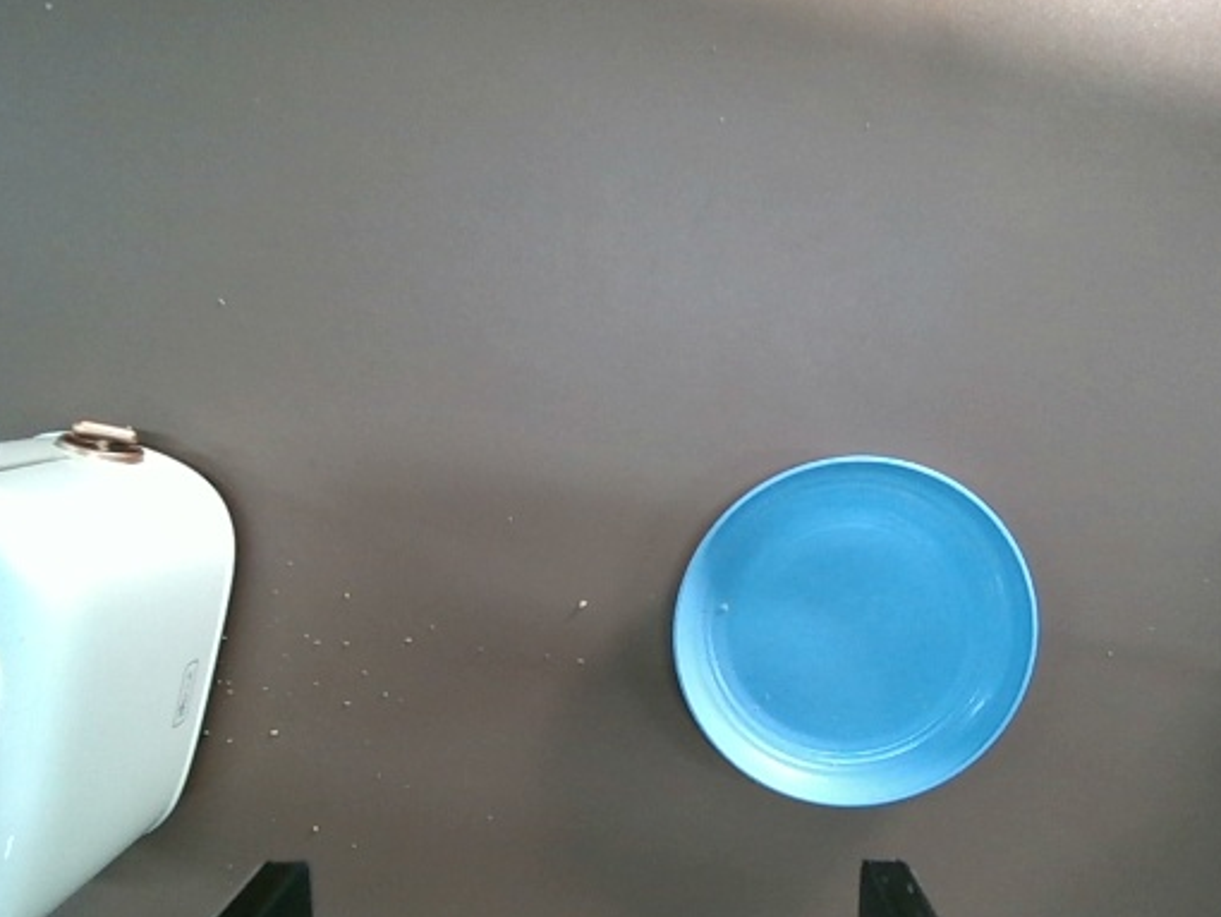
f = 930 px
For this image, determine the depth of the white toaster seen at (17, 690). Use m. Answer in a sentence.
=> From the viewpoint of this photo, the white toaster seen at (17, 690) is 0.371 meters away.
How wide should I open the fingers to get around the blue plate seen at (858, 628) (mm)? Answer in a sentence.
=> Width-wise, the blue plate seen at (858, 628) comes in at 200 millimeters.
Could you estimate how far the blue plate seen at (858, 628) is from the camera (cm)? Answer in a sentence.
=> The blue plate seen at (858, 628) sits 52.8 centimeters from the camera.
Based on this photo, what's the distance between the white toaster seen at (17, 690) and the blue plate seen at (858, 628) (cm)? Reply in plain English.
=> Straight-line distance, the white toaster seen at (17, 690) to the blue plate seen at (858, 628): 40.5 centimeters.
